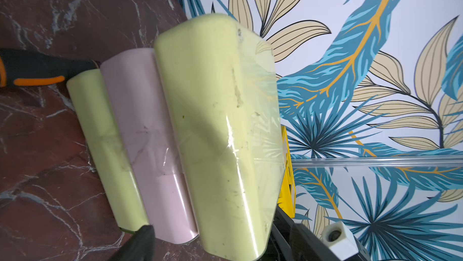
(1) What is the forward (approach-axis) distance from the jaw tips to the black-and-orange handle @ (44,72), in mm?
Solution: roughly 127 millimeters
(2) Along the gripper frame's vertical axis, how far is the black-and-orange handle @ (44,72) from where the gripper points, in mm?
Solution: 62 millimeters up
